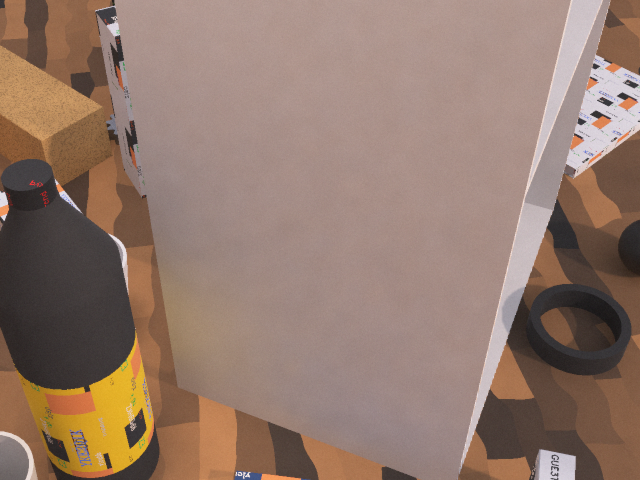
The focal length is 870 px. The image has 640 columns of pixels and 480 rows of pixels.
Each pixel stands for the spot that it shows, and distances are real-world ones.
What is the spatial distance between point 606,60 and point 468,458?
0.658 metres

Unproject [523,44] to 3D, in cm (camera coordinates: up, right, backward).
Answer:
(9.7, 10.1, -43.1)

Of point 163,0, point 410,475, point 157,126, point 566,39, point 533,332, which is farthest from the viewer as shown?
point 533,332

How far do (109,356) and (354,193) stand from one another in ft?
0.676

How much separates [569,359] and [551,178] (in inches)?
8.79

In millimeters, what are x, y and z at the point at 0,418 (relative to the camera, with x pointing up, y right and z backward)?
(-157, -281, -763)

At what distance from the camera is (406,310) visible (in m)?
0.596

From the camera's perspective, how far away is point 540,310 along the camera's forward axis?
2.729ft

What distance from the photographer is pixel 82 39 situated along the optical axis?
1.212m

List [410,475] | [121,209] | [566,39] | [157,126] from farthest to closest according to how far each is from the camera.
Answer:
1. [121,209]
2. [410,475]
3. [566,39]
4. [157,126]

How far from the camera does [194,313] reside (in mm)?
702

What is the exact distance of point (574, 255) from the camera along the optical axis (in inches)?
36.23

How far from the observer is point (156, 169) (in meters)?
0.605

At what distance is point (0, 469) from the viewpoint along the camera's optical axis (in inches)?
25.42

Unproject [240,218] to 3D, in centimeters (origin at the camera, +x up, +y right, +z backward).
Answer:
(1.5, -5.5, -60.3)

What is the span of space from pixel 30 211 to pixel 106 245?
63 millimetres

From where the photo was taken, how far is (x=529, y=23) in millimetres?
423

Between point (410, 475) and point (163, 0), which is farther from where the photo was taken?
point (410, 475)

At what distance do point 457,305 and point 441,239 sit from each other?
56 mm

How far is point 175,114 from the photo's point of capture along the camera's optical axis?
56.2 centimetres

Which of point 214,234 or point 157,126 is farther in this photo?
point 214,234

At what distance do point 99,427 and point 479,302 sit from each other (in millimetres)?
292

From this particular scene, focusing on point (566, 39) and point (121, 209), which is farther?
point (121, 209)
